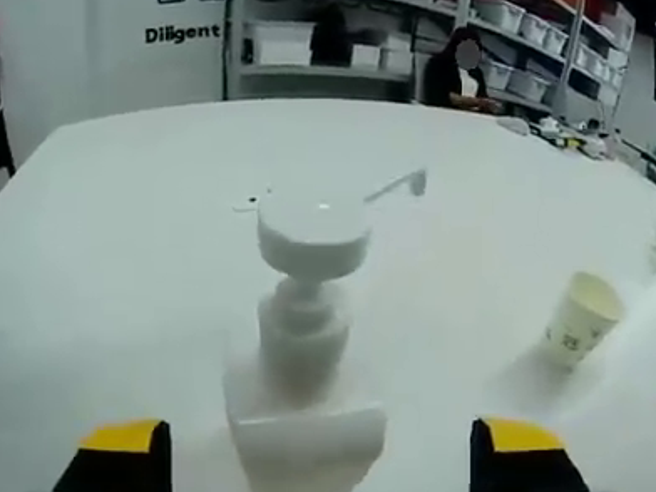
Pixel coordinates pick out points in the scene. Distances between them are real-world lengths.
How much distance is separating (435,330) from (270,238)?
0.280 m

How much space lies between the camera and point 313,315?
106mm

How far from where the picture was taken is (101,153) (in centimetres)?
61.8

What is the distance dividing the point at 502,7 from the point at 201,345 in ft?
10.800

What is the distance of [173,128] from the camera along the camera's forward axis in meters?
0.744

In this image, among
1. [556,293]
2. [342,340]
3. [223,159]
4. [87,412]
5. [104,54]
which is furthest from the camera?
[104,54]

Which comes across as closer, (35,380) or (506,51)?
(35,380)

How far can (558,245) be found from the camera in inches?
19.64

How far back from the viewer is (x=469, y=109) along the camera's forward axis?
2.079 m

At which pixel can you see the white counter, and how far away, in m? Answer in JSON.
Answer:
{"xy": [81, 285], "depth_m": 0.318}

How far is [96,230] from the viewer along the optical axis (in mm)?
400

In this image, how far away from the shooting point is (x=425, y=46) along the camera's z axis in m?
2.706

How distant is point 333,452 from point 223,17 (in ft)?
9.114

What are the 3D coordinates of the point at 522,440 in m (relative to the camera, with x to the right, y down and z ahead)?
(0.059, 0.057, 0.083)

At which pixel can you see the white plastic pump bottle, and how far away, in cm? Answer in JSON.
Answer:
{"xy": [303, 389], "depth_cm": 12.1}

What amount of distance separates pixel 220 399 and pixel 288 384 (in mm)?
157

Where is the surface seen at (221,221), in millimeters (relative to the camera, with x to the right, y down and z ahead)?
(-135, -32, 438)

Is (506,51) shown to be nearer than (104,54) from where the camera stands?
No

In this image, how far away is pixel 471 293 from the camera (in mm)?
376
